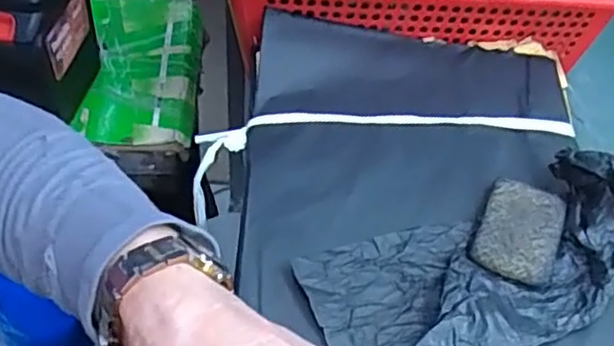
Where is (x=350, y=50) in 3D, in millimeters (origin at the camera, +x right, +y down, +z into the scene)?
(35, -97, 513)

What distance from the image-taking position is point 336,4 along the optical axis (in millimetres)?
501

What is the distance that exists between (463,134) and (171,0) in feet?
1.632

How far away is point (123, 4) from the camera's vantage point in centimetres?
82.6

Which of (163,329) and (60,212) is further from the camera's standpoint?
(60,212)

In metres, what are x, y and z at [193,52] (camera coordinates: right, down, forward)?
(-0.134, -0.143, 0.780)

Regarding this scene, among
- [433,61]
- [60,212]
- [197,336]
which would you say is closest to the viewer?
[197,336]

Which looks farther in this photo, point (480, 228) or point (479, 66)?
point (479, 66)

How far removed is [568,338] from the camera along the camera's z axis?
1.238 ft

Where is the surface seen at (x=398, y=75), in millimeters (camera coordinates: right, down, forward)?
(72, -77, 507)

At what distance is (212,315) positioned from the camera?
192 mm

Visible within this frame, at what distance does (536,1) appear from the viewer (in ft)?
1.651

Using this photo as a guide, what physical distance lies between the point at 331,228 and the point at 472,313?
10.2 centimetres

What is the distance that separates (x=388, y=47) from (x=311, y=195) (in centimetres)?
15.9

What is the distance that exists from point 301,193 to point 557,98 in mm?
238

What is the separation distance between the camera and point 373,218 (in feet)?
1.378

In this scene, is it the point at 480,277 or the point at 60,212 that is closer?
the point at 60,212

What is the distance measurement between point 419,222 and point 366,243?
0.040 metres

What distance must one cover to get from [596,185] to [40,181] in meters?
0.328

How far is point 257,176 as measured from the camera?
43.8 centimetres

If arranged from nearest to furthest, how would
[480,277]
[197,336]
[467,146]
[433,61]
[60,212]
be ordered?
1. [197,336]
2. [60,212]
3. [480,277]
4. [467,146]
5. [433,61]

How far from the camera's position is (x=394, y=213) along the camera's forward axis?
424 mm

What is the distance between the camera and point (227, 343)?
185mm
